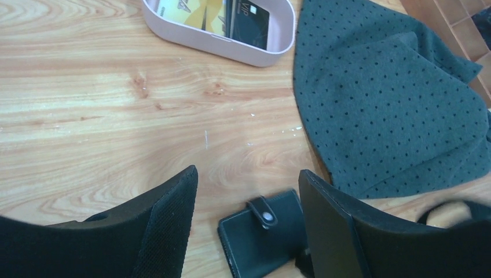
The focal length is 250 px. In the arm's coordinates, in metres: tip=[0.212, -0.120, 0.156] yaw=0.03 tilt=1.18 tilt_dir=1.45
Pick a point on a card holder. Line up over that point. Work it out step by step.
Card holder: pixel (261, 233)
Spot straight below the gripper: (202, 190)
Gap right in the picture: about 0.065 m
Gap up in the picture: about -0.045 m
Picture right, in the arm's axes = (cos(yaw), sin(yaw)) = (cos(0.03), sin(0.03)) = (1.000, 0.030)
Picture up, in the arm's axes = (-sin(yaw), cos(yaw)) = (-0.030, 1.000)
Move = gap right * picture right + gap up * picture up = 0.065 * (1.000, 0.030) + (-0.045) * (-0.030, 1.000) = (0.066, -0.043) m
Target = tip + move = (0.212, -0.120) + (0.066, -0.043) = (0.278, -0.163) m
Length of the move = sqrt(0.066^2 + (-0.043)^2) = 0.079 m
Already lined up (within 0.02 m)? 0.079 >= 0.02, so no
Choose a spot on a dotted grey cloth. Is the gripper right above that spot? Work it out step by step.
Dotted grey cloth: pixel (392, 110)
Spot straight below the gripper: (202, 190)
Gap right in the picture: about 0.260 m
Gap up in the picture: about 0.125 m
Picture right, in the arm's axes = (cos(yaw), sin(yaw)) = (cos(0.03), sin(0.03)) = (1.000, 0.030)
Picture up, in the arm's axes = (-sin(yaw), cos(yaw)) = (-0.030, 1.000)
Move = gap right * picture right + gap up * picture up = 0.260 * (1.000, 0.030) + 0.125 * (-0.030, 1.000) = (0.256, 0.133) m
Target = tip + move = (0.212, -0.120) + (0.256, 0.133) = (0.468, 0.013) m
Length of the move = sqrt(0.256^2 + 0.133^2) = 0.288 m
Lined up (within 0.02 m)? 0.288 >= 0.02, so no
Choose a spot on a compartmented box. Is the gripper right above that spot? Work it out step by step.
Compartmented box: pixel (178, 33)
Spot straight below the gripper: (202, 190)
Gap right in the picture: about -0.048 m
Gap up in the picture: about 0.174 m
Picture right, in the arm's axes = (cos(yaw), sin(yaw)) = (cos(0.03), sin(0.03)) = (1.000, 0.030)
Picture up, in the arm's axes = (-sin(yaw), cos(yaw)) = (-0.030, 1.000)
Move = gap right * picture right + gap up * picture up = -0.048 * (1.000, 0.030) + 0.174 * (-0.030, 1.000) = (-0.053, 0.173) m
Target = tip + move = (0.212, -0.120) + (-0.053, 0.173) = (0.159, 0.053) m
Length of the move = sqrt((-0.053)^2 + 0.173^2) = 0.181 m
Lined up (within 0.02 m)? 0.181 >= 0.02, so no
